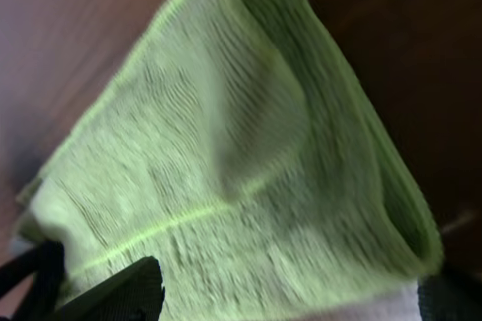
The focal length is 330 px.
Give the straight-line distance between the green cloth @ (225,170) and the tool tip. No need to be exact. roughly 5cm
